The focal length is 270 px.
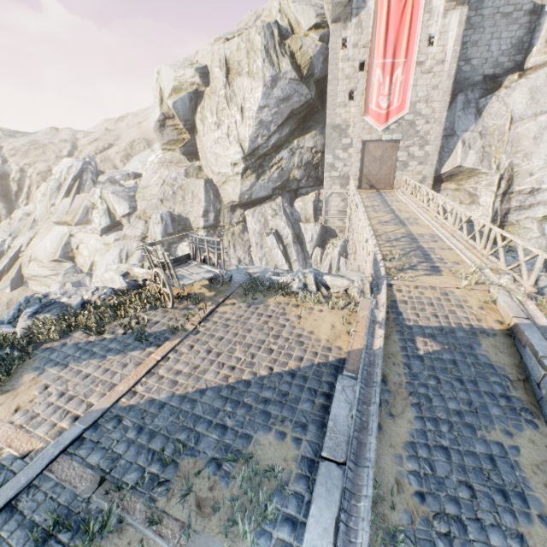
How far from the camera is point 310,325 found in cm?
696

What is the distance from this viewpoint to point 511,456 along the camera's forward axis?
4.71 m

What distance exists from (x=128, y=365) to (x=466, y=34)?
30999 mm

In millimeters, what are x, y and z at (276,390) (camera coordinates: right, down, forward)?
(57, 2209, 5180)

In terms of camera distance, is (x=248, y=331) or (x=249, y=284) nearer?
(x=248, y=331)

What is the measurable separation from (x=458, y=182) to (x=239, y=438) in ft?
86.4

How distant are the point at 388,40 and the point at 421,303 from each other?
70.8ft

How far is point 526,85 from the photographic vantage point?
1986 cm

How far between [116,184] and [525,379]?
36818 millimetres

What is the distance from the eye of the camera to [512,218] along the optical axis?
66.9 feet

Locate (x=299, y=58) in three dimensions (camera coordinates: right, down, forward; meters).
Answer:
(2.22, -18.27, 23.25)

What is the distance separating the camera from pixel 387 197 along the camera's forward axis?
2109 centimetres

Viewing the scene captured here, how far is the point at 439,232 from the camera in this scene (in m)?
12.9

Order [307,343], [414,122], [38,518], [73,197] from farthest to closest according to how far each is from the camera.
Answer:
[73,197] > [414,122] > [307,343] > [38,518]

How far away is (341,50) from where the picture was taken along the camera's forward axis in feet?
67.7

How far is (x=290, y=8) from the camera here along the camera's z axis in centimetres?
2352

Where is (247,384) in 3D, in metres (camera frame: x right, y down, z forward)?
(-0.51, 2.16, 5.33)

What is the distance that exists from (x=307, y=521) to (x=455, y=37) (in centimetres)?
2775

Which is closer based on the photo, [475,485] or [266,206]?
[475,485]

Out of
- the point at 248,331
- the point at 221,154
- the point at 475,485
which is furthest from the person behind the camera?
the point at 221,154

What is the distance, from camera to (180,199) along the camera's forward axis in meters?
28.4

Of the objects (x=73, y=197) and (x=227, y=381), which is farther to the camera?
(x=73, y=197)

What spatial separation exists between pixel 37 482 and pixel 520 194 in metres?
28.3
